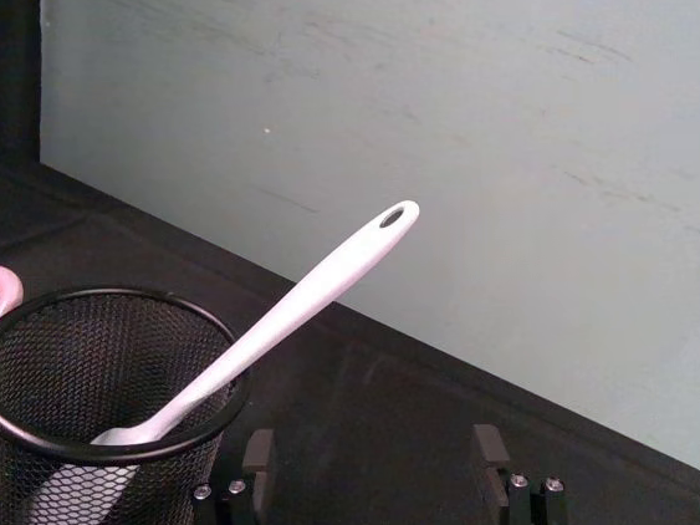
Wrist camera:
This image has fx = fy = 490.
Query: Depth estimate for point (593, 127), please.
A. 2.695 m B. 0.602 m C. 5.702 m D. 1.274 m
Result: B
Query: Between the spoon at (305, 300) and the cup at (52, 462), how far is it?
A. 0.022 m B. 0.011 m C. 0.045 m D. 0.090 m
Result: D
Query: I'd like the distance from the camera to the spoon at (305, 300).
A. 0.040 m B. 0.084 m C. 0.177 m D. 0.019 m
Result: C
